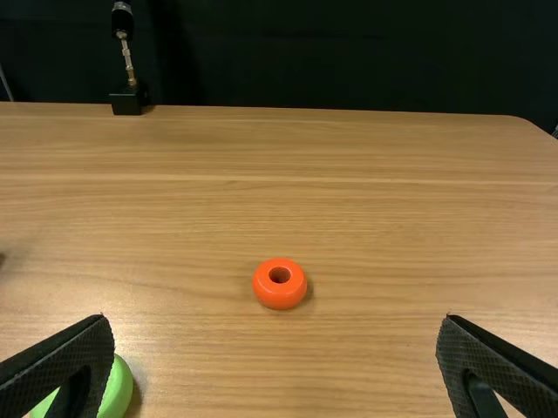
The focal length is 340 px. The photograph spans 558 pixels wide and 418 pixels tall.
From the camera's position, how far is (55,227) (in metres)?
0.333

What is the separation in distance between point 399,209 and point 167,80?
55.5cm

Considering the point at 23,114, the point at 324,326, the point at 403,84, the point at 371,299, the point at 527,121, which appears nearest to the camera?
the point at 324,326

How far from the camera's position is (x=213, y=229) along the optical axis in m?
0.339

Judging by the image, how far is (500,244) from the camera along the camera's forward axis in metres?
0.335

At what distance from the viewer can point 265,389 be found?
21.7cm

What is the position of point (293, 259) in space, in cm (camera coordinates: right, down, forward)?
(1.8, 4.5, 30.9)

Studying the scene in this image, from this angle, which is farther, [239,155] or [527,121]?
[527,121]

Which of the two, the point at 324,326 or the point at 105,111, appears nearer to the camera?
the point at 324,326

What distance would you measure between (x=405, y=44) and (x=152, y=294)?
2.078 ft

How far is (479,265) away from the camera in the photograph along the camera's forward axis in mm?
312

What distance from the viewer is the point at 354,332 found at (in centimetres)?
25.3

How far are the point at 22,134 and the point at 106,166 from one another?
180mm

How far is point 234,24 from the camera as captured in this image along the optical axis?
634 mm

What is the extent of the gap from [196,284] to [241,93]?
0.524 metres

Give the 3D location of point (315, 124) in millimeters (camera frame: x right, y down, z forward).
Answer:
(68, -139, 548)

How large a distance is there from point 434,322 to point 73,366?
25.6cm

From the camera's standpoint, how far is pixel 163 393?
21.3cm

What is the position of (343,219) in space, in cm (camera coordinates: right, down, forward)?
(7.4, 1.0, 35.7)

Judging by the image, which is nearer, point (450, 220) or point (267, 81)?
point (450, 220)

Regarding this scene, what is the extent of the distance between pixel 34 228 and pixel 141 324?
0.173 meters

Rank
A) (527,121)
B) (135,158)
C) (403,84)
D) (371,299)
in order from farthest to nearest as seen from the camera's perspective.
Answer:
(403,84) > (527,121) > (135,158) > (371,299)

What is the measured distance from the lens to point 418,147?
19.54 inches
